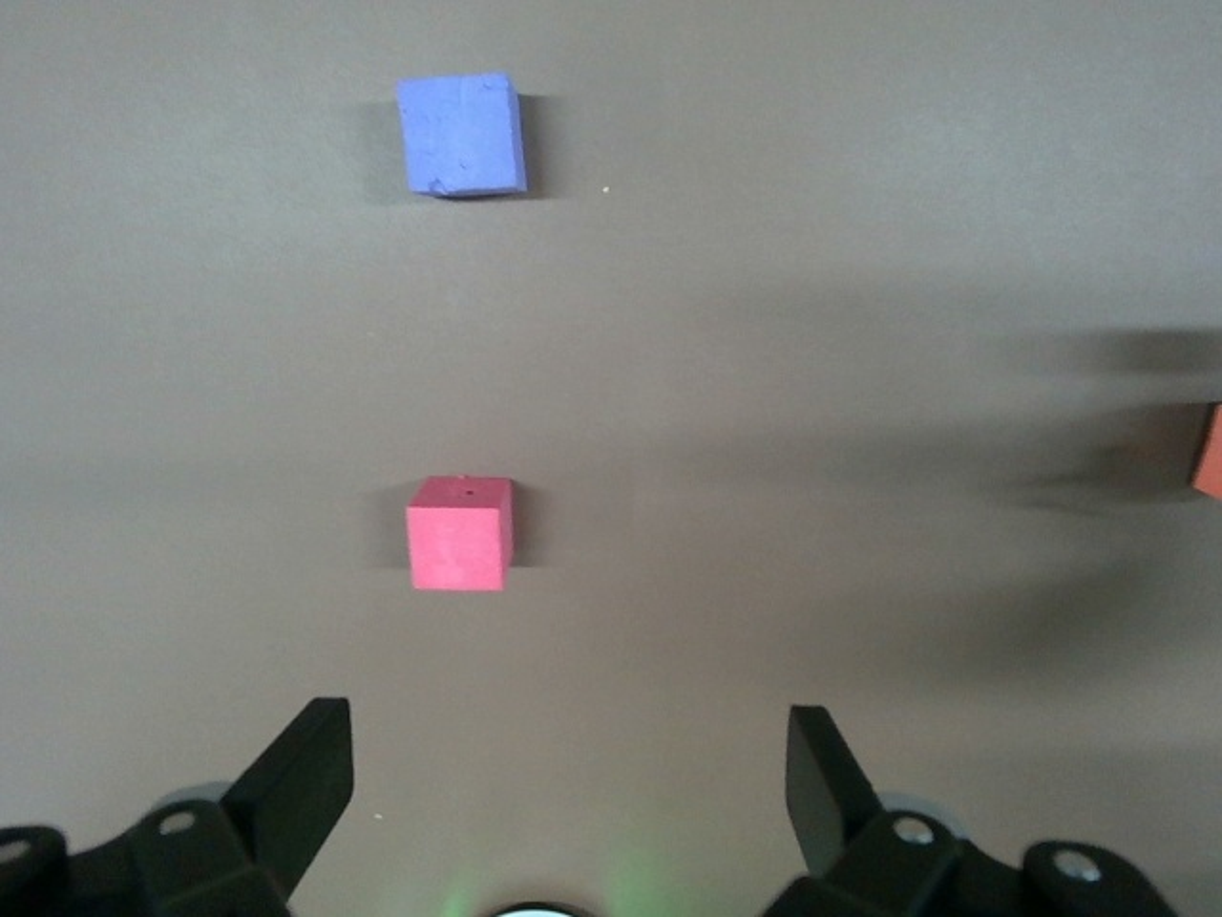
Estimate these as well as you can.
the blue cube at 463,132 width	2.5 in
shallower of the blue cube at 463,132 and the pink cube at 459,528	the blue cube
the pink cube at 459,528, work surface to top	2.3 in
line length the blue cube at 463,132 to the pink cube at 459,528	9.3 in
